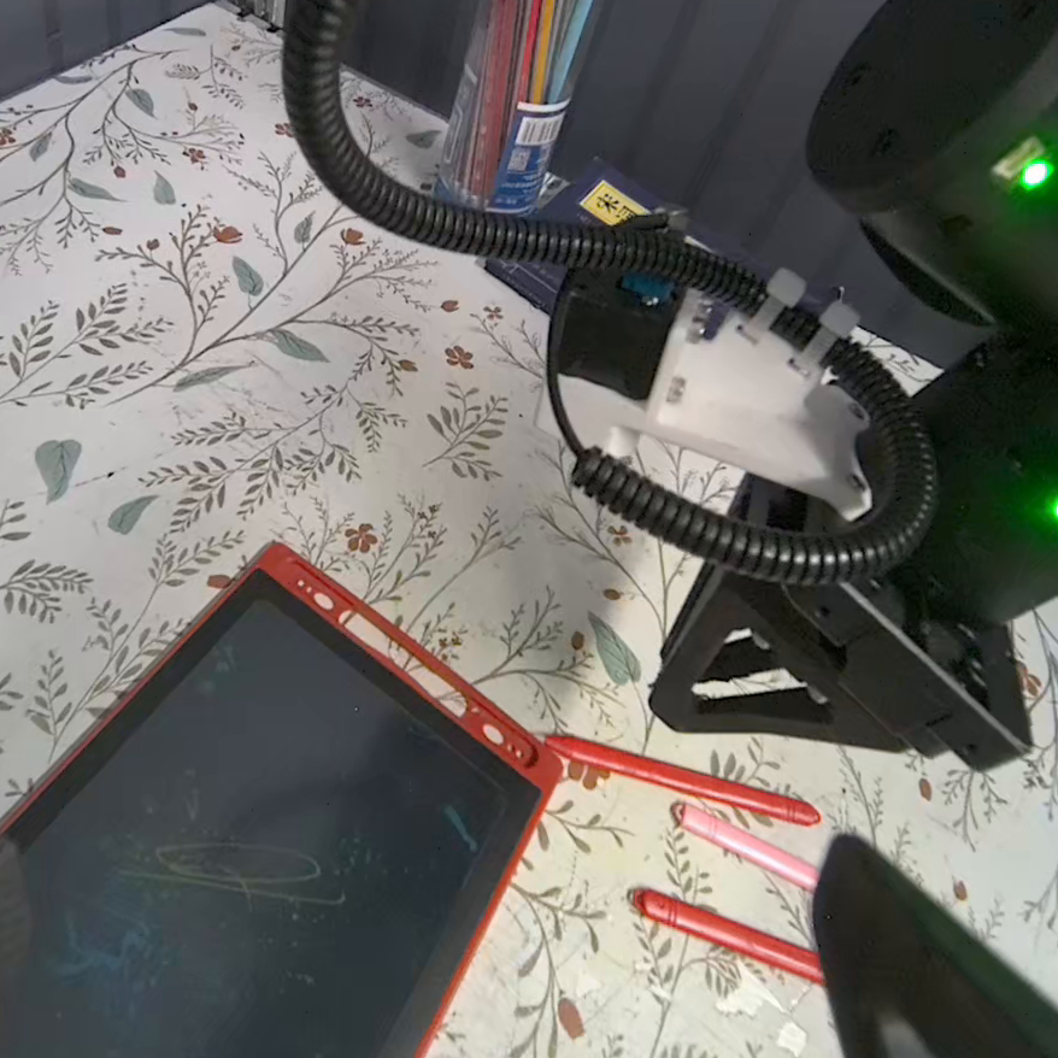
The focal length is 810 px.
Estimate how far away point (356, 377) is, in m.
0.417
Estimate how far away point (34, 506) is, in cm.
33.2
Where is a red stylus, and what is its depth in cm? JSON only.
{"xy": [682, 781], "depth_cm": 31.8}
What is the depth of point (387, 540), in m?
0.359
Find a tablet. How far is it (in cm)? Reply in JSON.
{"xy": [272, 841], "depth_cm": 27.1}
